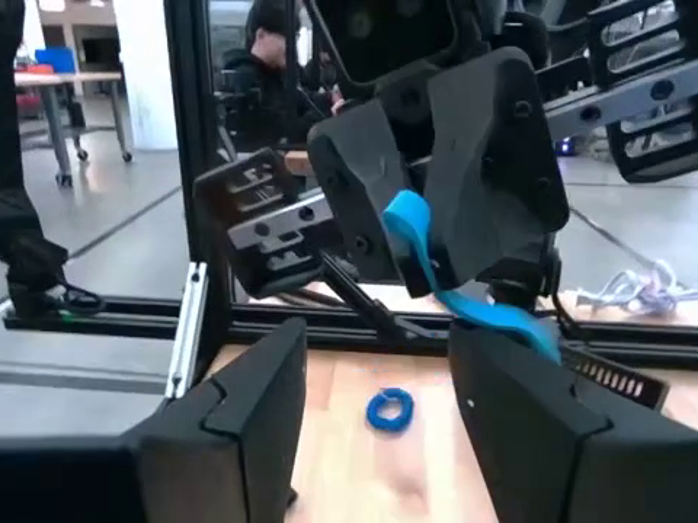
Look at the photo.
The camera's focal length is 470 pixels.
Point <39, 147> is at a depth of 496.1 centimetres.
Comparing how far point <396, 468> and point <108, 368> are from the camera, the farther is point <108, 368>.
From where the picture was taken, point <319, 134> is about 15.5 centimetres away.
From the lens, point <678, 361> is about 55.1 centimetres away.
The z-distance from the camera to point <45, 119> is 490.3 centimetres.
